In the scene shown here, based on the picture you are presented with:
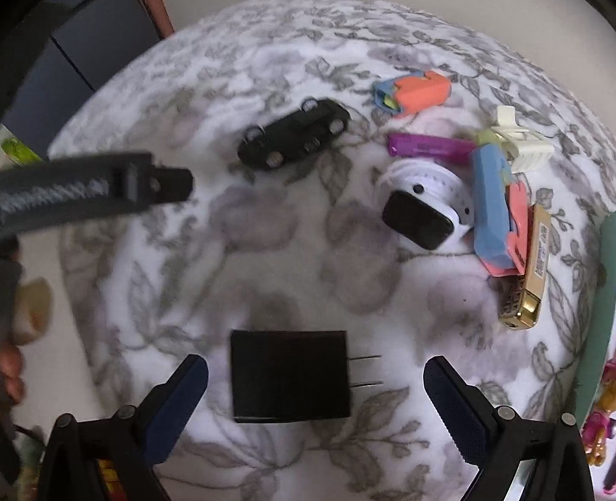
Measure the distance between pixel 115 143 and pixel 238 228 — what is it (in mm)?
243

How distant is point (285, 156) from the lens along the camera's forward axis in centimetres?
15.1

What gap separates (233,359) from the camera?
0.100 meters

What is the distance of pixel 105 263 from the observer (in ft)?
0.552

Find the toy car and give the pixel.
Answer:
[294, 134]

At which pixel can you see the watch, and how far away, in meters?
[425,213], 0.117 meters

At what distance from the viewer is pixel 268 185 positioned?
6.57 inches

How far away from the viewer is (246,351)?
10.2cm

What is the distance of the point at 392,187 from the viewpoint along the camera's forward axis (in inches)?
4.81

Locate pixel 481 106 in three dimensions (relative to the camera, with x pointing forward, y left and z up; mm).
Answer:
(180, -161, 144)

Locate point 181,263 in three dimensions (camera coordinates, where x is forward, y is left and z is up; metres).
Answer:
(0.155, 0.082, -0.006)

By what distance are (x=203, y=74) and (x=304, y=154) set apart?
23.0 centimetres

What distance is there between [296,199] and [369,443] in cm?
14.5

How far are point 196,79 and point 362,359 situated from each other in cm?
34.6

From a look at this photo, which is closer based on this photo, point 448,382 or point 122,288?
point 448,382

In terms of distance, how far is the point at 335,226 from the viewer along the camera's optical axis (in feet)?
0.490

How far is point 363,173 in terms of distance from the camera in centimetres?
16.1

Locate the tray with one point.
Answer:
(606, 304)

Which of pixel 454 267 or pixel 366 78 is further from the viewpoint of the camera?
pixel 366 78

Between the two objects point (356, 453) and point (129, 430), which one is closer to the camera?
point (129, 430)
